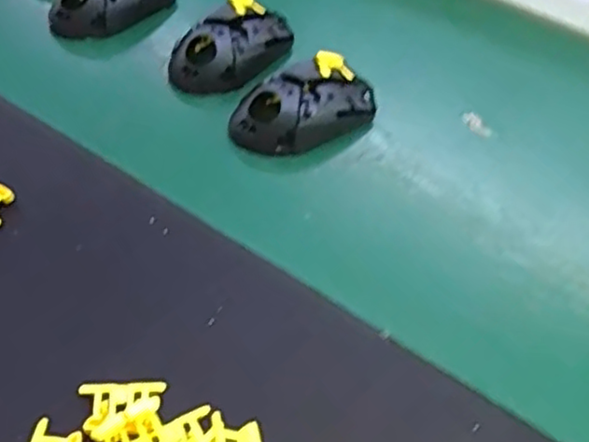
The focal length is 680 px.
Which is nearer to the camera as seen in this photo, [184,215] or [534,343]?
[184,215]

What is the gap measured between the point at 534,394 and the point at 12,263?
558 mm

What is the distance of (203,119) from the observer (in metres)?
0.614

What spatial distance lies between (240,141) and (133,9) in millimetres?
181

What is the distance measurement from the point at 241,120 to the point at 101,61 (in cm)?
17.1

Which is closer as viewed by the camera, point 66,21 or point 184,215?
point 184,215

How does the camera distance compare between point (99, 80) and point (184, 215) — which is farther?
point (99, 80)

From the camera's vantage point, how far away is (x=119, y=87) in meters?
0.602

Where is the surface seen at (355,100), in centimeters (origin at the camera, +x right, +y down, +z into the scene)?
(4.6, -9.2, 52.2)

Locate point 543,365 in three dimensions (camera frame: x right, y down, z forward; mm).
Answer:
(265, 154, 755)

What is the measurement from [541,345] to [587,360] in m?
0.046

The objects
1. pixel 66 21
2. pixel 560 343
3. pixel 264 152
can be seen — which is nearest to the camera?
pixel 264 152

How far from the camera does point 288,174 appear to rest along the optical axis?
0.534m

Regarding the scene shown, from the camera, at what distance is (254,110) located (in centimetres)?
50.8

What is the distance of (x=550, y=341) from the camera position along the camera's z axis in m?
0.759

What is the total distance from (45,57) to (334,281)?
13.12 inches

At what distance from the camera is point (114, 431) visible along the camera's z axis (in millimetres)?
346

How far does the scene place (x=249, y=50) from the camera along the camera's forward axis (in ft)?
1.785

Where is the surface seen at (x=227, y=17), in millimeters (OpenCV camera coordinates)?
(-56, -168, 555)

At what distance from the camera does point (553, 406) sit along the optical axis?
73.6 centimetres

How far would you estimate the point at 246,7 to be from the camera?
1.914 feet

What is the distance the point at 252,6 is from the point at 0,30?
10.01 inches

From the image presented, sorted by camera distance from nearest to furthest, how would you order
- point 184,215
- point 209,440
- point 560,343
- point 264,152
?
point 209,440
point 184,215
point 264,152
point 560,343
